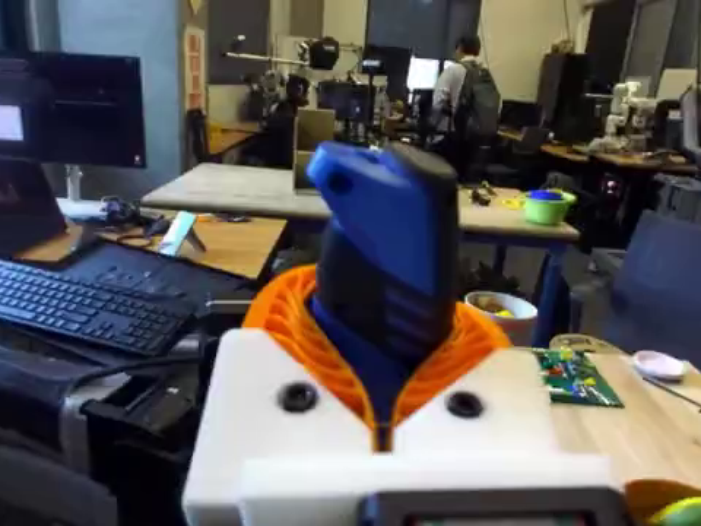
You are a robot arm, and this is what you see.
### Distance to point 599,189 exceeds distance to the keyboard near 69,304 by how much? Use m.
3.23

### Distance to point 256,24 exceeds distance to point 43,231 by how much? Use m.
2.48

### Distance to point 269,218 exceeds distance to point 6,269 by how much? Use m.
0.66

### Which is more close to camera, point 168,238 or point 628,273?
point 168,238

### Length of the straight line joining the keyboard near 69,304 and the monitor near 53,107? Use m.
0.87

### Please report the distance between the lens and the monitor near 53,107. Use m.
1.52

